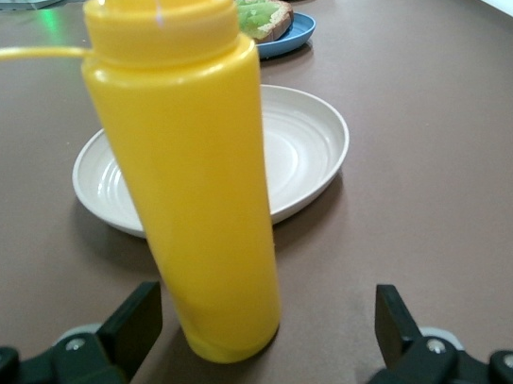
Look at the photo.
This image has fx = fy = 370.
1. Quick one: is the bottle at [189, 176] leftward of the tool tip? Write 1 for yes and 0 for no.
1
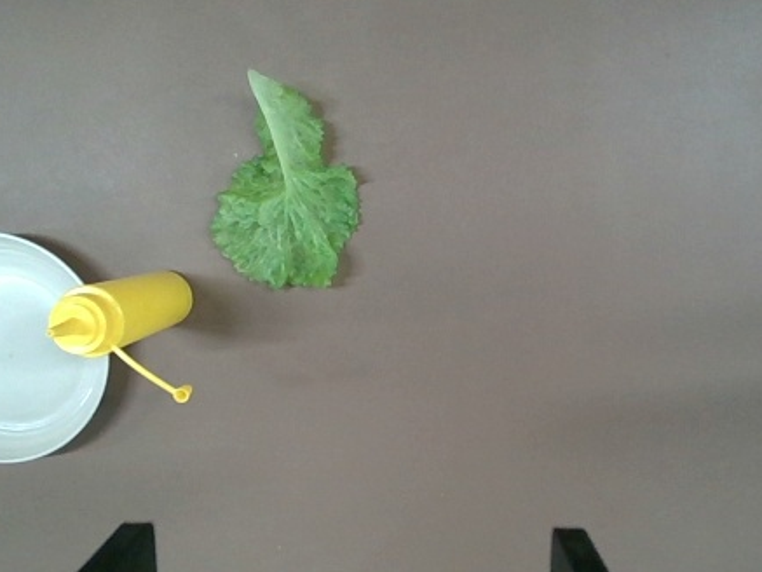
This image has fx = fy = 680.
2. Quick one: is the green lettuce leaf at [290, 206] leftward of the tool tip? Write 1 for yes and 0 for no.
1
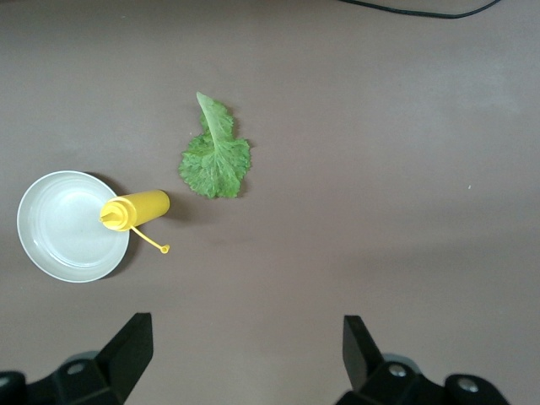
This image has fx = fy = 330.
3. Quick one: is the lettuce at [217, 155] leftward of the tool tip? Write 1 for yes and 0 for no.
1
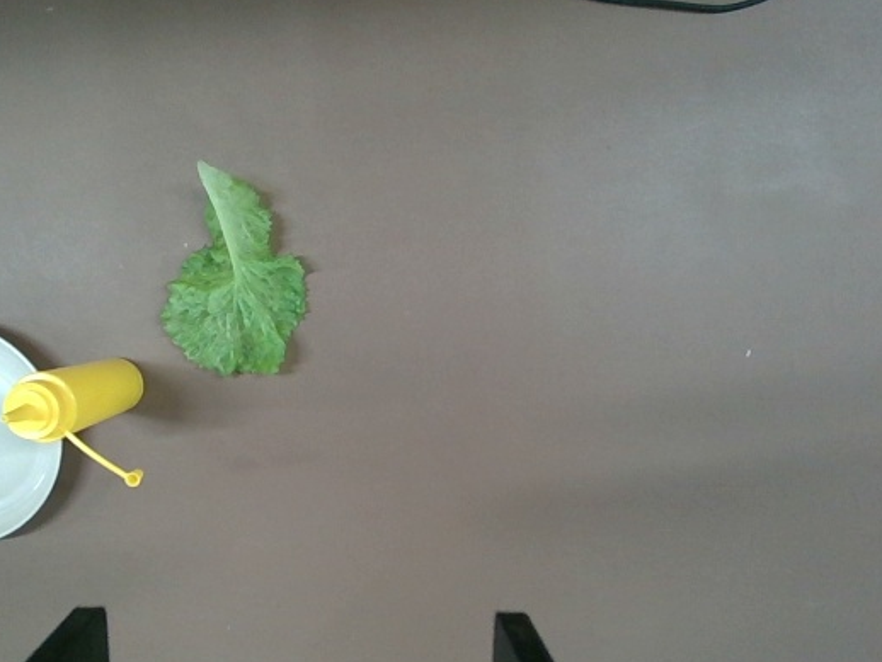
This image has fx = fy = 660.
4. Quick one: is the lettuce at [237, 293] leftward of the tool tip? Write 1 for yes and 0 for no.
1
